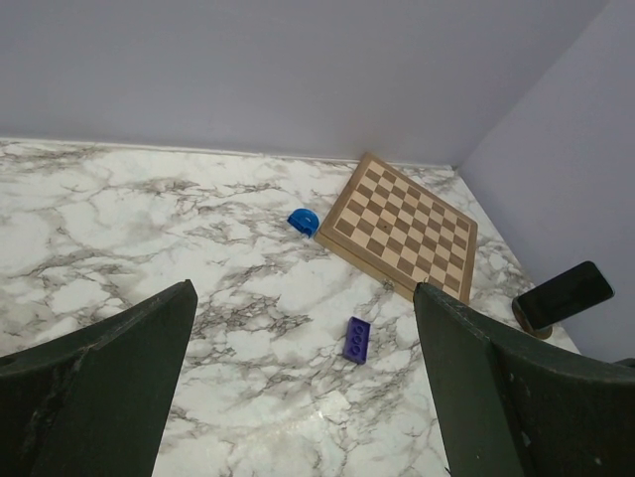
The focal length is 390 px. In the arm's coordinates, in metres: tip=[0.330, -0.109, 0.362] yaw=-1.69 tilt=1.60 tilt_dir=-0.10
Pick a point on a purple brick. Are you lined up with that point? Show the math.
Purple brick: at (358, 333)
Where the gripper would land if it went straight down: (175, 470)
Gap right in the picture: about 0.210 m
Gap up in the picture: about 0.190 m
Picture right, in the arm's axes = (cos(yaw), sin(yaw)) = (cos(-1.69), sin(-1.69)) = (-0.119, -0.993)
Picture up, in the arm's axes = (-sin(yaw), cos(yaw)) = (0.993, -0.119)
Move = gap right * picture right + gap up * picture up = 0.210 * (-0.119, -0.993) + 0.190 * (0.993, -0.119) = (0.164, -0.231) m
New position = tip + move = (0.330, -0.109) + (0.164, -0.231) = (0.494, -0.340) m
Distance to move = sqrt(0.164^2 + (-0.231)^2) = 0.283 m
Lined up (within 0.02 m)? 0.283 >= 0.02, so no
